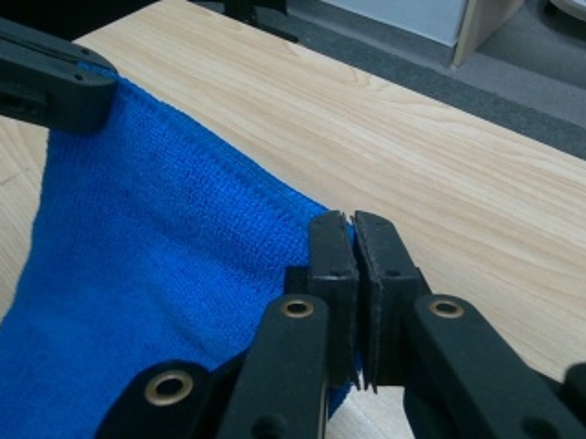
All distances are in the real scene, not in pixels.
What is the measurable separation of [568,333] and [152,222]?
0.218m

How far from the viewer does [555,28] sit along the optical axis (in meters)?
1.460

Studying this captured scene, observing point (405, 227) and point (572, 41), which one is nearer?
point (405, 227)

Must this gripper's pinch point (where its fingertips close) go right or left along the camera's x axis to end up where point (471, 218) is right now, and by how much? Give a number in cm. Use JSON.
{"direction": "right", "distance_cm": 10.4}

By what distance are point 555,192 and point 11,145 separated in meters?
0.420

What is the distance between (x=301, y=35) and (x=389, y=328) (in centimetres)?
164.3

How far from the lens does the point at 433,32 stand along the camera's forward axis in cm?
134.2

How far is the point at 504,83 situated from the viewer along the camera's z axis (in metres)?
1.281

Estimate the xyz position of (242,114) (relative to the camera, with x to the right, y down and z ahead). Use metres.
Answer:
(-0.042, -0.090, 0.341)

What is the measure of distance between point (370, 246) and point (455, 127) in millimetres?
270

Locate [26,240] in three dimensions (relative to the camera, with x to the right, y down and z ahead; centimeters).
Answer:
(-17.7, 1.4, 27.2)

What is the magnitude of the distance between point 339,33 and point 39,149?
1.429 meters

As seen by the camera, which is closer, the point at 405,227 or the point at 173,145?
the point at 173,145

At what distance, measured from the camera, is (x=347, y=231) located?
0.092 m

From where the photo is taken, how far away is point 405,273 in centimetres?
7.4

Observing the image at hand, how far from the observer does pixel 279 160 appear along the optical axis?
0.304 metres

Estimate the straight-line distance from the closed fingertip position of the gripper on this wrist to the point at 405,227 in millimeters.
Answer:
157

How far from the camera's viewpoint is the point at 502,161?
0.944 ft

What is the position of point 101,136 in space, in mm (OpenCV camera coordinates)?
(-69, -30, 147)

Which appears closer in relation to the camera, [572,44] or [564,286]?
[564,286]

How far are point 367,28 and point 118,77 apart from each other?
62.06 inches

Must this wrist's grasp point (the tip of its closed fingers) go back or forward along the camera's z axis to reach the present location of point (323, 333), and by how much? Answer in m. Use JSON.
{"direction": "back", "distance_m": 0.050}

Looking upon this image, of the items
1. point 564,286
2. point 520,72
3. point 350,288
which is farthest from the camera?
point 520,72

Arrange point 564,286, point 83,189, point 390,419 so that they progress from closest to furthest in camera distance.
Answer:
1. point 83,189
2. point 390,419
3. point 564,286

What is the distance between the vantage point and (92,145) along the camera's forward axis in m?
0.150

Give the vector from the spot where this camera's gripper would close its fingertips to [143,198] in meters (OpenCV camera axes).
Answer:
(-0.069, -0.014, 0.037)

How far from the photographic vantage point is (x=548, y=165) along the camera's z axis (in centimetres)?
28.2
